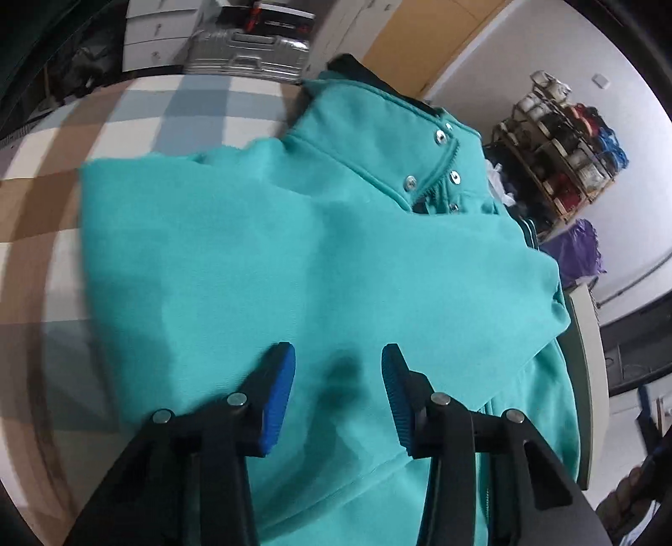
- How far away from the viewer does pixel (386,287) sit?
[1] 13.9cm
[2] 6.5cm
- 1
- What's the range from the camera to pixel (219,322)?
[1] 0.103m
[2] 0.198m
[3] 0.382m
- 1
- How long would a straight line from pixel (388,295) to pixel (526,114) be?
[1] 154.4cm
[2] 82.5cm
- 1
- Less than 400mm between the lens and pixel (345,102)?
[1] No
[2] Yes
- 2
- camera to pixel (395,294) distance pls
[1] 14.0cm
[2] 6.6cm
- 1
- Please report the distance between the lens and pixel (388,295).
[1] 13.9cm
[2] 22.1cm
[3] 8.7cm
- 1
